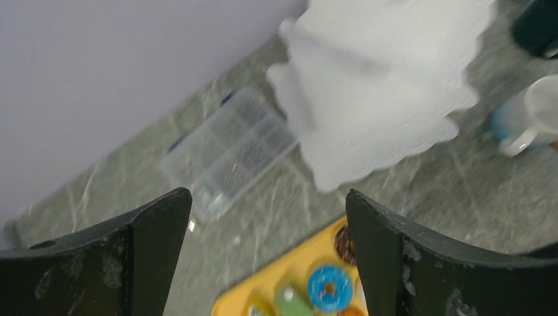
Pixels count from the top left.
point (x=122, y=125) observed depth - 49.7 cm
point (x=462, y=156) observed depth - 46.6 cm
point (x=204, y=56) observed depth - 48.5 cm
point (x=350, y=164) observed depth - 47.2 cm
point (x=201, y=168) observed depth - 46.4 cm
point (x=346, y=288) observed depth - 41.1 cm
